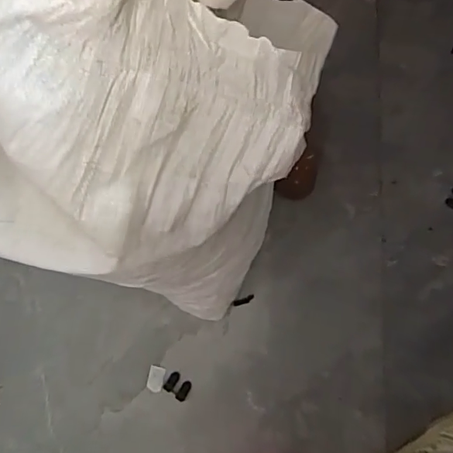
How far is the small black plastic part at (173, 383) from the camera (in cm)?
69.0
